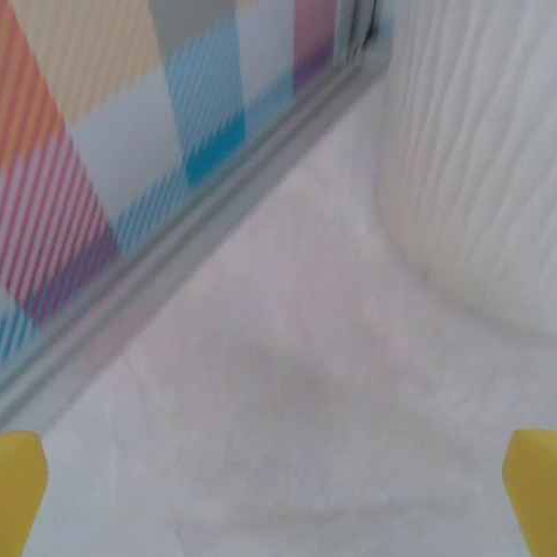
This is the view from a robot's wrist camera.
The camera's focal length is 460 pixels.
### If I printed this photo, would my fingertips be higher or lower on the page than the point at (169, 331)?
Lower.

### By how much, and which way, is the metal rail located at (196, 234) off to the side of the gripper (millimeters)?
Left by 55 millimeters.

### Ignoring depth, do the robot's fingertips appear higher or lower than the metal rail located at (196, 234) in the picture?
Lower.

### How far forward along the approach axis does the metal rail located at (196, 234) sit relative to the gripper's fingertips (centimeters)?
25.3 centimeters.

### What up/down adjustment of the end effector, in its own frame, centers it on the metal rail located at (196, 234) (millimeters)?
Down by 45 millimeters.

